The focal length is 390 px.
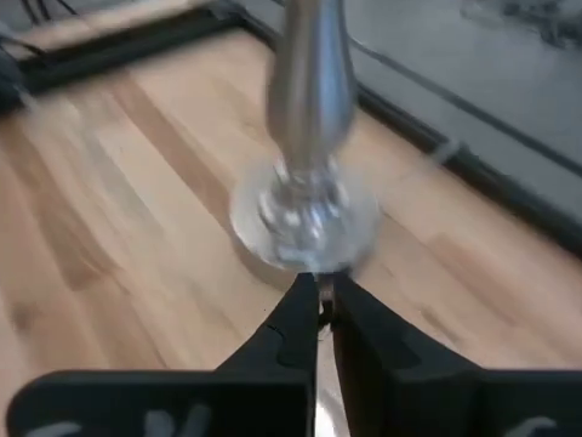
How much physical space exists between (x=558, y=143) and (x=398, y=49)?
3.267 ft

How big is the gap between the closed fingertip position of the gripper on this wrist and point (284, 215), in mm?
190

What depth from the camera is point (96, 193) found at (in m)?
0.37

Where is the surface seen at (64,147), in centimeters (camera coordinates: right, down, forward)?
(-23.9, -7.5, 41.2)

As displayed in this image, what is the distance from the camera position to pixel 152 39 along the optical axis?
533 mm

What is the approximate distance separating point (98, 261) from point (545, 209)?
1.297ft

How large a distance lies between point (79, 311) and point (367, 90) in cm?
38.1

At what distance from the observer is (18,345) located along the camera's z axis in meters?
0.28

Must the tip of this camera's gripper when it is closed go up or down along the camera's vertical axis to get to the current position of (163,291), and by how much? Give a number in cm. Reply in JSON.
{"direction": "down", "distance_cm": 3.9}

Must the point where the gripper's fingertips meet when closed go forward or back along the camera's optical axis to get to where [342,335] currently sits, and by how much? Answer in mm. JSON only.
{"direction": "back", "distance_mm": 24}

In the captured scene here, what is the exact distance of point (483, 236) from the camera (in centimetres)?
35.6

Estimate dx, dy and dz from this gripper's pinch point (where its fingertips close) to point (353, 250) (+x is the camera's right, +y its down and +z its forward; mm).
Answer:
(38, 5, 189)

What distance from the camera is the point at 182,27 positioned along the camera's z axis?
0.55 meters

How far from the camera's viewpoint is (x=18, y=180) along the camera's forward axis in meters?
0.38

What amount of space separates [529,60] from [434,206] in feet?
7.85

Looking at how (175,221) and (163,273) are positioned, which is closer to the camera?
(163,273)

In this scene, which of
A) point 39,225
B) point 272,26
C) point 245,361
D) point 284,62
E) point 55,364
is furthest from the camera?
point 272,26

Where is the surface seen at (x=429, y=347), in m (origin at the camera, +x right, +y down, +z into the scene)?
(0.023, 0.021, 0.066)

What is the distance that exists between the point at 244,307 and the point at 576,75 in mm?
2580

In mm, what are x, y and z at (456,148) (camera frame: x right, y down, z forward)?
(169, -71, 404)

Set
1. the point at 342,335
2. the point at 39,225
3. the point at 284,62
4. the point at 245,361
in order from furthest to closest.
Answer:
the point at 39,225, the point at 284,62, the point at 342,335, the point at 245,361

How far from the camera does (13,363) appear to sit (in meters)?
0.27

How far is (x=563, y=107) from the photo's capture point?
1977 millimetres

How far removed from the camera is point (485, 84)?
2.08 metres

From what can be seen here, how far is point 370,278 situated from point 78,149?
32.5 cm

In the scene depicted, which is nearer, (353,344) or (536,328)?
(353,344)

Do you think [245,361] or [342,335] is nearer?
[245,361]
